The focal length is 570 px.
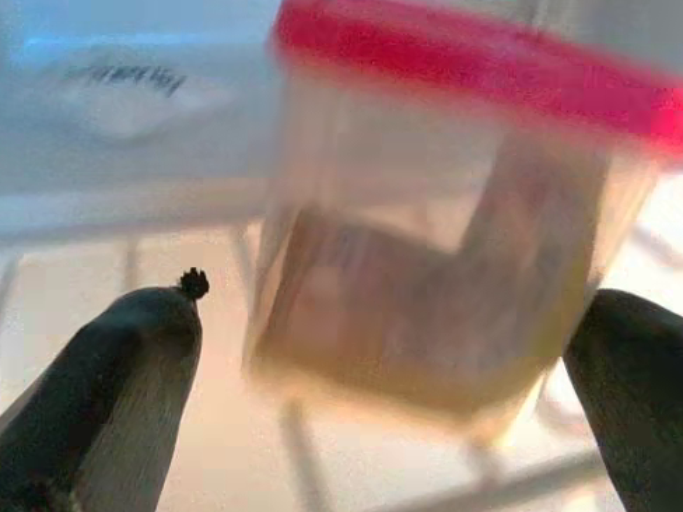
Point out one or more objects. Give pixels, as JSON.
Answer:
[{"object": "red lid", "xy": [486, 60]}]

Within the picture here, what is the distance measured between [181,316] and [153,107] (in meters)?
0.167

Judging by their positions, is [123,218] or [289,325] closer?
[289,325]

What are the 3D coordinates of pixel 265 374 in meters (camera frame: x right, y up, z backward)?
(-0.012, -0.018, -0.088)

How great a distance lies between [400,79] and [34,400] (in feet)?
0.197

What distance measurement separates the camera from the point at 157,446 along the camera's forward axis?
0.080m

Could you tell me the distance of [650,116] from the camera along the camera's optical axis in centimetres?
8.2

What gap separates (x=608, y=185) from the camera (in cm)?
7.8

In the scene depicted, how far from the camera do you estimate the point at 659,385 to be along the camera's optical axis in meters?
0.074

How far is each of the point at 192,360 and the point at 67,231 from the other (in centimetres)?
10.0

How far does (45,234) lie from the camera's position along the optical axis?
0.560 feet

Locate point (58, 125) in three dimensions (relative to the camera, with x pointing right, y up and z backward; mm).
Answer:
(-108, 50, -215)

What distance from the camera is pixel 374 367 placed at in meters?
0.092

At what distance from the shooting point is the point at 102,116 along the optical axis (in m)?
0.222

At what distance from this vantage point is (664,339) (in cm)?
7.6

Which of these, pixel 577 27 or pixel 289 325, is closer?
pixel 289 325

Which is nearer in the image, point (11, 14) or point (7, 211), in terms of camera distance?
point (7, 211)

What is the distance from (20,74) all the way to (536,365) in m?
0.252
